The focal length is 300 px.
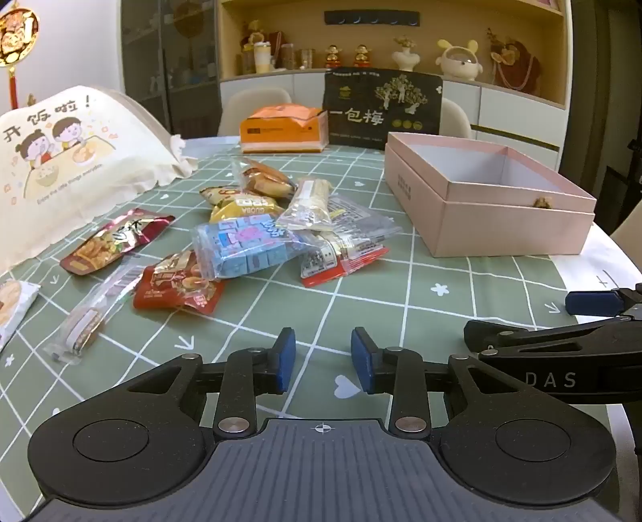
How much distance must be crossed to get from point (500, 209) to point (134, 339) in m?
0.295

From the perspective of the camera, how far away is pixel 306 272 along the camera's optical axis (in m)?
0.222

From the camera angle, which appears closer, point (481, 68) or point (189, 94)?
point (481, 68)

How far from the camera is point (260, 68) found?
4.182 feet

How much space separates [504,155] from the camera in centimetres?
37.3

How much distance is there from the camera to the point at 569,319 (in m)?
0.172

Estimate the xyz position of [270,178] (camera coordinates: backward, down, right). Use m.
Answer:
(-0.309, -0.093, -0.055)

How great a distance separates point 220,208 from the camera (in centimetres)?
27.3

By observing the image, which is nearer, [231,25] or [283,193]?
[283,193]

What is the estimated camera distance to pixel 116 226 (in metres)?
0.274

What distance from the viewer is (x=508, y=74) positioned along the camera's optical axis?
1045mm

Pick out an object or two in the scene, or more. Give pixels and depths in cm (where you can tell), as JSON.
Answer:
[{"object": "pale rice bar", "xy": [309, 203], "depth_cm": 25.1}, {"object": "wrapped pastry", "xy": [263, 179], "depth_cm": 30.3}, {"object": "cream cushion", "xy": [68, 161]}, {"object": "yellow packet", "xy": [240, 203], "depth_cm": 26.7}, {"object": "clear-wrapped biscuit stick", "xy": [90, 311]}, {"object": "dark red packet", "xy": [116, 241], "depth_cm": 25.1}]

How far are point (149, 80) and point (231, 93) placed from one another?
2.232 feet

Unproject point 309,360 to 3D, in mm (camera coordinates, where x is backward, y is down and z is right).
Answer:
(-163, 53, -7)

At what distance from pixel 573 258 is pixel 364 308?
247 mm

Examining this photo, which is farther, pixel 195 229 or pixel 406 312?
pixel 195 229

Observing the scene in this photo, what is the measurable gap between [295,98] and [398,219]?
1.211 meters

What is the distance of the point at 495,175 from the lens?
0.392 meters
